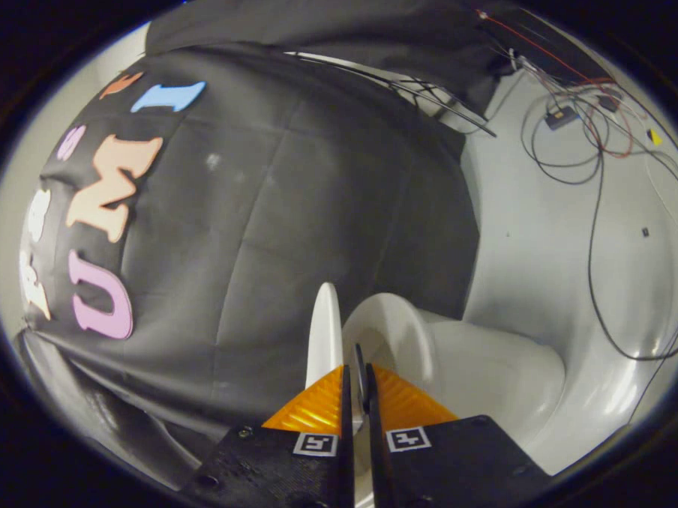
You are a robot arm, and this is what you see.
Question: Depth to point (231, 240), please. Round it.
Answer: It's about 52 centimeters away.

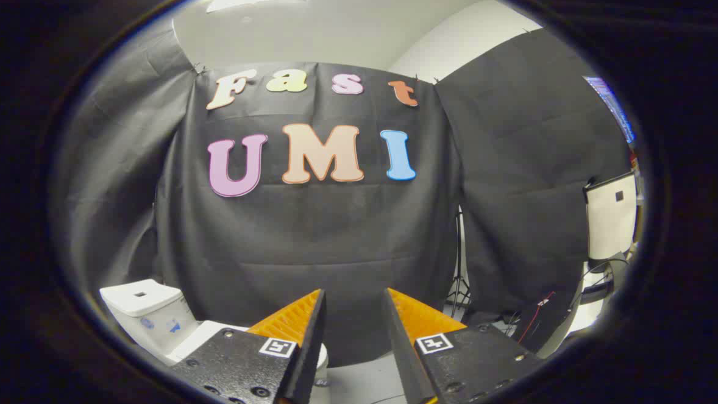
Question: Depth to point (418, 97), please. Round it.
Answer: It's about 103 centimeters away.

